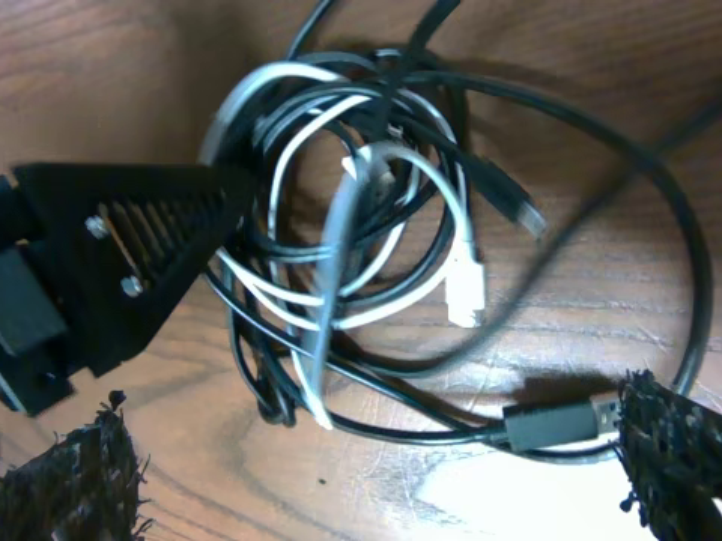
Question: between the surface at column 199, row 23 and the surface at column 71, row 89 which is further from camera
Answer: the surface at column 71, row 89

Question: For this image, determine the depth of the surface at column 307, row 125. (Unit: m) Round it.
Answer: 0.20 meters

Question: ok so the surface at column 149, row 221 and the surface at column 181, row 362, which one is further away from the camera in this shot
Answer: the surface at column 181, row 362

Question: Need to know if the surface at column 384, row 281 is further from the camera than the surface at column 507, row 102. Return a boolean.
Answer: true

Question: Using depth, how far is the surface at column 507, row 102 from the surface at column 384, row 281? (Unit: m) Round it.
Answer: 0.08 meters

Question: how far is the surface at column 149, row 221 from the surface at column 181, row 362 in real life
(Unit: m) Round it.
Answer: 0.13 meters

